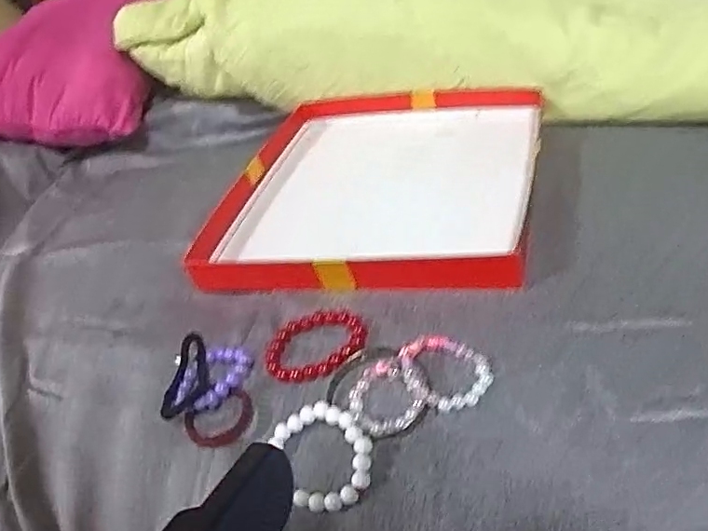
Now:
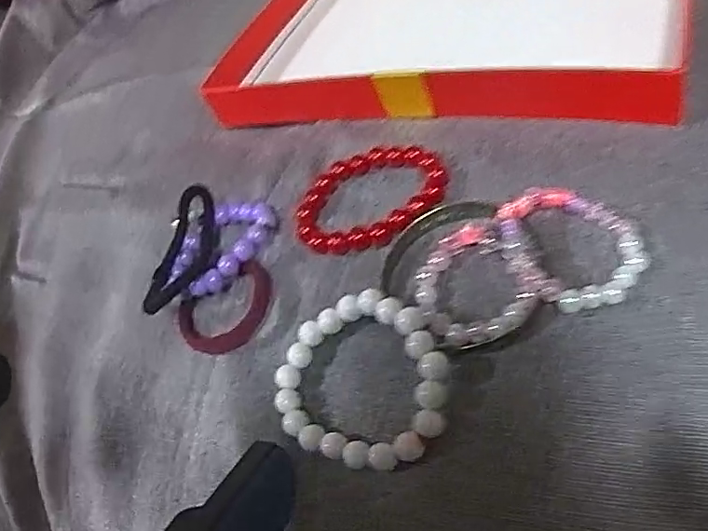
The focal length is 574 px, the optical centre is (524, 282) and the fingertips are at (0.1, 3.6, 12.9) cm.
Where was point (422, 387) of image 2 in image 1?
[356, 458]
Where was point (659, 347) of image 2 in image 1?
[501, 428]
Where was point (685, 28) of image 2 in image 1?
[529, 216]
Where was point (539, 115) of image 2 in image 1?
[426, 287]
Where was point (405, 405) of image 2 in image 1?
[346, 470]
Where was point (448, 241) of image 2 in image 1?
[368, 373]
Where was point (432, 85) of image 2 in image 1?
[353, 268]
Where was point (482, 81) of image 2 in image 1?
[387, 266]
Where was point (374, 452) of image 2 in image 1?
[328, 499]
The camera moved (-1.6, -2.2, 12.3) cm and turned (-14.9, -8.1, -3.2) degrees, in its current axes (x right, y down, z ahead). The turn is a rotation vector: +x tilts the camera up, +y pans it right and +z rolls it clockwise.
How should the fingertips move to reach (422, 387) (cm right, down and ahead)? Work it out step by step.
In image 1: (356, 458)
Lens distortion: too large to triangulate
Depth by eye: about 18.2 cm
Right of the camera = (x - centre x) * depth / focal length = (422 - 524) * 18.2 / 574 = -3.2 cm
Down from the camera = (y - centre y) * depth / focal length = (387 - 282) * 18.2 / 574 = 3.3 cm
Offset = (right, down, depth) - fingertips = (-3.2, 3.3, 18.2) - (0.1, 3.6, 12.9) = (-3.3, -0.3, 5.3) cm
Between the fingers? no
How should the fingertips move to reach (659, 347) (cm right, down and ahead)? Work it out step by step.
In image 1: (501, 428)
Lens distortion: small
Corrected for the turn = (501, 428) rotated by (14.9, 8.1, 3.2) degrees = (578, 277)
Parallax in x = 578 - 659 = -81 px
Pixels from centre = 578 - 524 = 54 px
Depth = (focal length * move right - pixels from centre * move ahead) / parallax = (574 * (-1.6) - 54 * 12.3) / (-81) = (-918.4 - 664.2) / (-81) = -1582.6 / (-81) = 19.5 cm
Right of the camera = (x - centre x) * depth / focal length = (659 - 524) * 19.5 / 574 = 4.6 cm
Down from the camera = (y - centre y) * depth / focal length = (347 - 282) * 19.5 / 574 = 2.2 cm
Offset = (right, down, depth) - fingertips = (4.6, 2.2, 19.5) - (0.1, 3.6, 12.9) = (4.5, -1.4, 6.6) cm
Between the fingers? no
